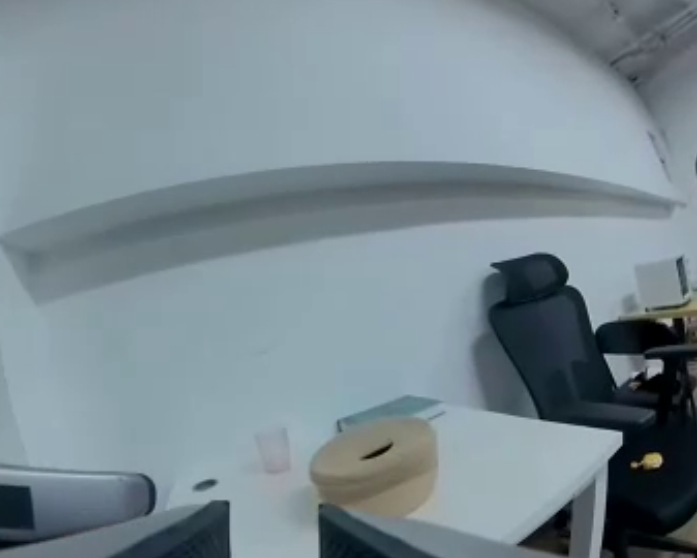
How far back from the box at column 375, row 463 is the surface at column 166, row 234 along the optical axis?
Roughly 39.4 centimetres

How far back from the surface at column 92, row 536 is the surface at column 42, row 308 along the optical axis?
Roughly 55.0 centimetres

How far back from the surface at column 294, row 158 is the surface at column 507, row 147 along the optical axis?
Roughly 45.6 centimetres

